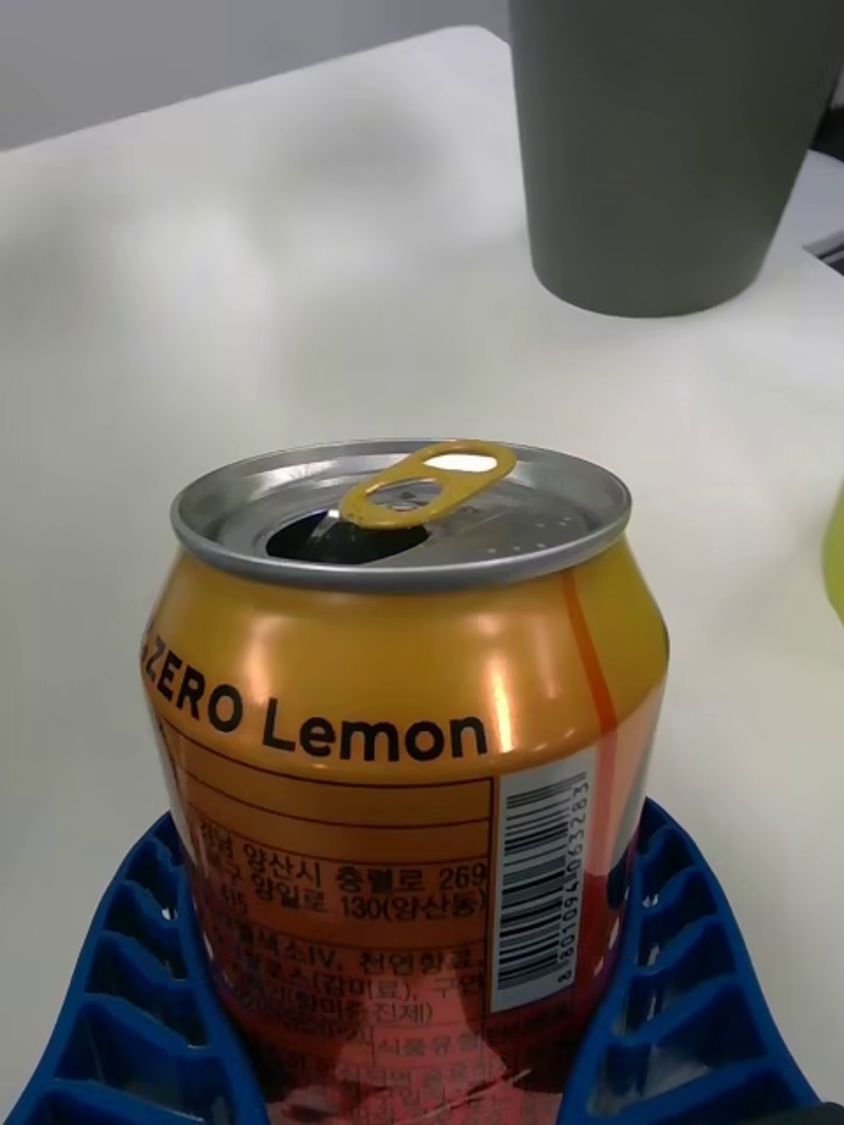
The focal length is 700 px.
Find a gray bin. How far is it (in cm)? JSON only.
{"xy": [660, 150], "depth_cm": 36.0}
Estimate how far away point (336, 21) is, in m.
1.239
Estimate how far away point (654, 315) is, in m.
0.444
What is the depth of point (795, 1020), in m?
0.215
